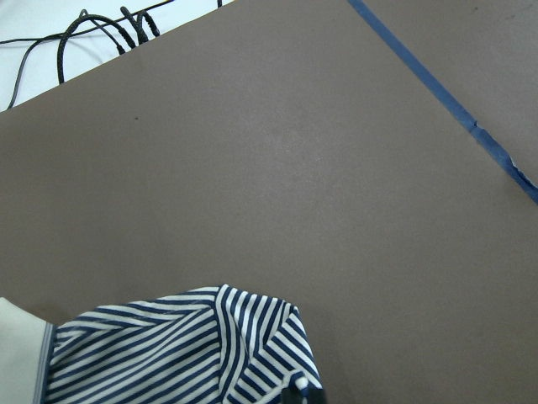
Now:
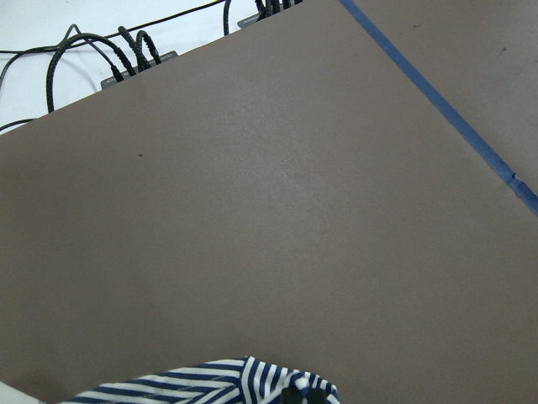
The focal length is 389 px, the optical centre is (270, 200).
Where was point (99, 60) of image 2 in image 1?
[108, 42]
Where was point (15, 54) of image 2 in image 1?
[34, 41]
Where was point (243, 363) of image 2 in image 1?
[218, 289]
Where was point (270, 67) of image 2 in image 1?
[254, 36]
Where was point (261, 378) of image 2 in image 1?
[233, 300]
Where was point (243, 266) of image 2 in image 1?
[223, 209]
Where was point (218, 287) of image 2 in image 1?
[200, 227]
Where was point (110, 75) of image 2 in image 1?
[117, 55]
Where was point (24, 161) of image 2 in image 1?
[37, 127]
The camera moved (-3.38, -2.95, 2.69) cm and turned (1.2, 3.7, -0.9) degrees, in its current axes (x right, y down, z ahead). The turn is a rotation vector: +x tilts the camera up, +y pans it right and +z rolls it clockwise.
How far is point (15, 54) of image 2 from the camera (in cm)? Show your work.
Same point in image 1: (34, 41)
Lens distortion: small
With the camera's turn undone = (34, 41) rotated by (-1.2, -3.7, 0.9) degrees = (3, 40)
Shift in y = 40 - 54 = -14 px
Pixels from centre = 40 - 200 = -160 px
Depth = (focal length * move down - pixels from centre * move ahead) / shift = (389 * (-2.95) - (-160) * 2.69) / (-14) = (-1147.55 - (-430.4)) / (-14) = -717.15 / (-14) = 51.2 cm
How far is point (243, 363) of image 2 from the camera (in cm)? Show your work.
Same point in image 1: (218, 289)
Lens distortion: small
With the camera's turn undone = (218, 289) rotated by (-1.2, -3.7, 0.9) degrees = (190, 298)
Shift in y = 298 - 363 = -65 px
Pixels from centre = 298 - 200 = 98 px
Depth = (focal length * move down - pixels from centre * move ahead) / shift = (389 * (-2.95) - 98 * 2.69) / (-65) = (-1147.55 - 263.62) / (-65) = -1411.17 / (-65) = 21.7 cm
